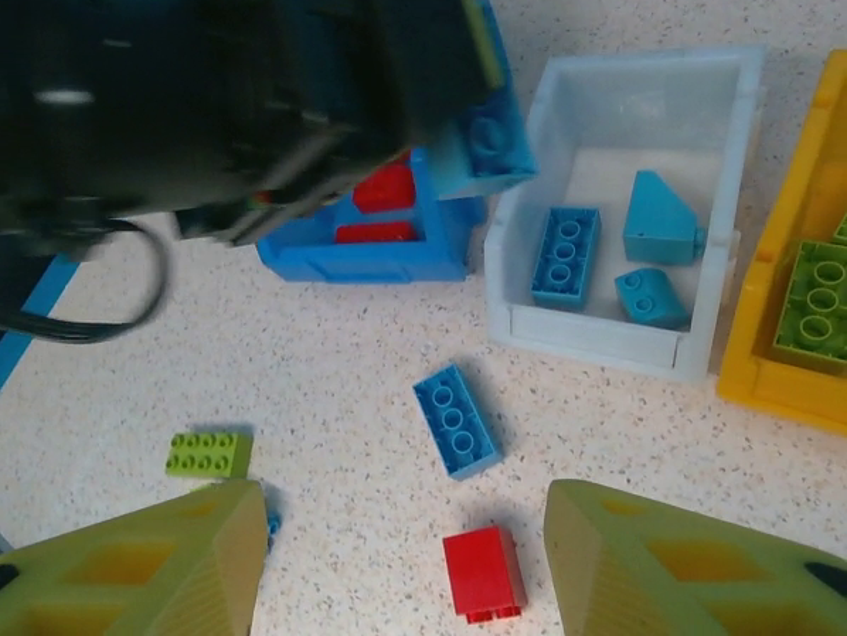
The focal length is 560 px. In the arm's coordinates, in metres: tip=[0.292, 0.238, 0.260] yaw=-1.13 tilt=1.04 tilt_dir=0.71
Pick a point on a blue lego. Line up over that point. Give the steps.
Blue lego: pixel (465, 441)
Where the gripper would land: (595, 582)
Offset right in the image ~ -0.061 m
Offset up in the image ~ 0.079 m
Image right, in the arm's axes = (cos(yaw), sin(yaw)) = (cos(-1.13), sin(-1.13)) = (0.427, -0.904)
Image up, in the arm's axes = (-sin(yaw), cos(yaw)) = (0.904, 0.427)
Move = offset right * image right + offset up * image up = -0.061 * (0.427, -0.904) + 0.079 * (0.904, 0.427) = (0.045, 0.089) m
Target = tip + move = (0.292, 0.238) + (0.045, 0.089) = (0.337, 0.327) m
Length of the move = sqrt(0.045**2 + 0.089**2) = 0.100 m
Lined up to begin with (within 0.02 m)? 0.100 >= 0.02, so no
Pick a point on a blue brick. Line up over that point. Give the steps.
Blue brick: pixel (561, 278)
Where the gripper would land: (595, 582)
Offset right in the image ~ 0.011 m (as if seen from straight overhead; perspective puts the point's pixel left of the landing spot)
Offset up in the image ~ 0.174 m
Image right, in the arm's axes = (cos(yaw), sin(yaw)) = (cos(-1.13), sin(-1.13)) = (0.427, -0.904)
Image up, in the arm's axes = (-sin(yaw), cos(yaw)) = (0.904, 0.427)
Move = offset right * image right + offset up * image up = 0.011 * (0.427, -0.904) + 0.174 * (0.904, 0.427) = (0.162, 0.064) m
Target = tip + move = (0.292, 0.238) + (0.162, 0.064) = (0.454, 0.302) m
Length of the move = sqrt(0.162**2 + 0.064**2) = 0.174 m
Lined up to begin with (within 0.02 m)? 0.174 >= 0.02, so no
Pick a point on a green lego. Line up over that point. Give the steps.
Green lego: pixel (200, 455)
Where the gripper would land: (595, 582)
Offset right in the image ~ -0.264 m
Offset up in the image ~ 0.090 m
Image right, in the arm's axes = (cos(yaw), sin(yaw)) = (cos(-1.13), sin(-1.13)) = (0.427, -0.904)
Image up, in the arm's axes = (-sin(yaw), cos(yaw)) = (0.904, 0.427)
Move = offset right * image right + offset up * image up = -0.264 * (0.427, -0.904) + 0.090 * (0.904, 0.427) = (-0.031, 0.277) m
Target = tip + move = (0.292, 0.238) + (-0.031, 0.277) = (0.261, 0.515) m
Length of the move = sqrt((-0.031)**2 + 0.277**2) = 0.279 m
Lined up to begin with (within 0.02 m)? 0.279 >= 0.02, so no
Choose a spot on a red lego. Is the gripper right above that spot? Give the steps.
Red lego: pixel (483, 565)
Where the gripper would land: (595, 582)
Offset right in the image ~ -0.050 m
Offset up in the image ~ 0.008 m
Image right, in the arm's axes = (cos(yaw), sin(yaw)) = (cos(-1.13), sin(-1.13)) = (0.427, -0.904)
Image up, in the arm's axes = (-sin(yaw), cos(yaw)) = (0.904, 0.427)
Move = offset right * image right + offset up * image up = -0.050 * (0.427, -0.904) + 0.008 * (0.904, 0.427) = (-0.014, 0.049) m
Target = tip + move = (0.292, 0.238) + (-0.014, 0.049) = (0.278, 0.287) m
Length of the move = sqrt((-0.014)**2 + 0.049**2) = 0.051 m
Lined up (within 0.02 m)? 0.051 >= 0.02, so no
